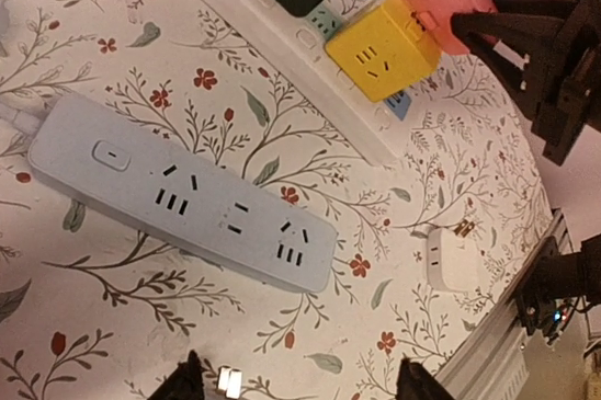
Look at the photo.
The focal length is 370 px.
[request] Is the grey-blue power strip slimmer than 1.9 centimetres?
[reply] no
[request] Please say which way the grey-blue power strip must be moved horizontally for it to be centred in this photo.
[reply] right
